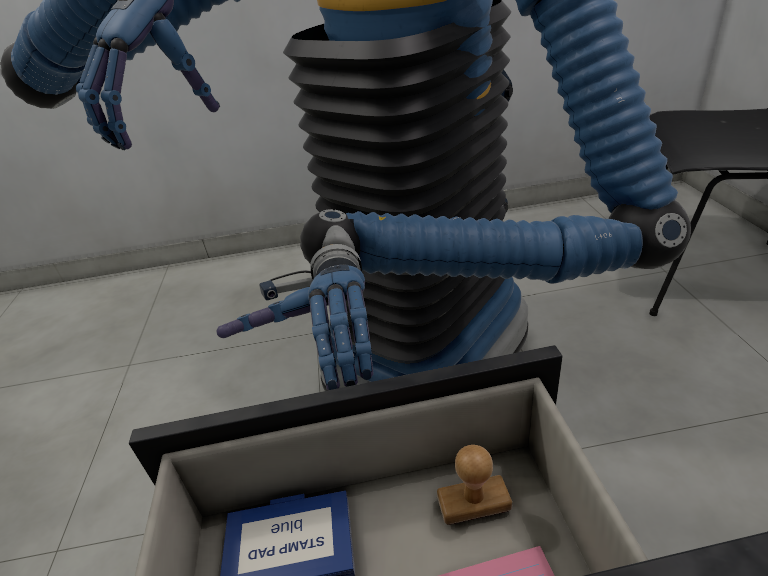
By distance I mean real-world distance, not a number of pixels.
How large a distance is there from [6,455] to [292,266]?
1061 millimetres

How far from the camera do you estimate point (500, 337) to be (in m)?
1.327

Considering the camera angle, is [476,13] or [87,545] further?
[87,545]

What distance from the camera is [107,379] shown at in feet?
5.121

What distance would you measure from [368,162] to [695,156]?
39.14 inches

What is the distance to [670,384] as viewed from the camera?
1.314 meters

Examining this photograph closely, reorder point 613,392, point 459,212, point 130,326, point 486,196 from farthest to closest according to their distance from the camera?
point 130,326 > point 613,392 > point 486,196 > point 459,212

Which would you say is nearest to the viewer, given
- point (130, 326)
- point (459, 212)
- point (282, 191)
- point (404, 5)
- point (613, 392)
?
point (404, 5)

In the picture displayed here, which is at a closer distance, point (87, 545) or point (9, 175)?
point (87, 545)

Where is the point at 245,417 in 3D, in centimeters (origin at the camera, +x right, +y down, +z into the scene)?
(-11.9, 11.1, 43.1)

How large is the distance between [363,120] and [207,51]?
44.16 inches

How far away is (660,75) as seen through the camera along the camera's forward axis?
197.0 centimetres

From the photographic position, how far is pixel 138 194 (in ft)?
6.341

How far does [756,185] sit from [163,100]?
2.171 metres

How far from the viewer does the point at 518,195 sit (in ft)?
7.111

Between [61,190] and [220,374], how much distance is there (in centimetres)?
101.4

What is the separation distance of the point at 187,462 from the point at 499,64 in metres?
0.906

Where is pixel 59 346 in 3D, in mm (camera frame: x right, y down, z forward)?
(-1115, 201, 1725)

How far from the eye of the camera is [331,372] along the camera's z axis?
47.5 cm

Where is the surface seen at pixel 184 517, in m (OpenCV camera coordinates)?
(-0.173, 0.199, 0.435)

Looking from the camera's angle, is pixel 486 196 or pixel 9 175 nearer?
pixel 486 196

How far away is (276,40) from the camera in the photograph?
67.19 inches

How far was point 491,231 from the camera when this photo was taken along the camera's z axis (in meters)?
0.697
